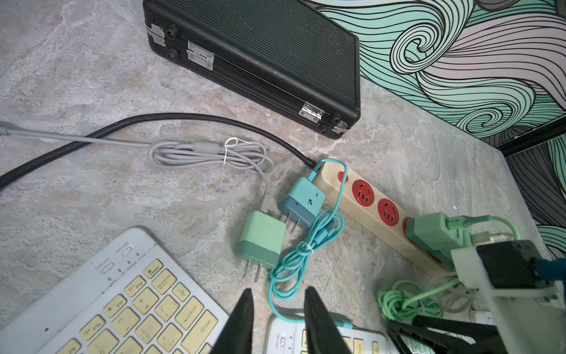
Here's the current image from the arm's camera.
Would a rule saying the gripper must be to the right of the power strip at (366, 204), in the camera's view, be satisfied?
Answer: no
To centre the yellow keyboard at (154, 314), which direction would be counterproductive to pan, right or left?
Answer: right
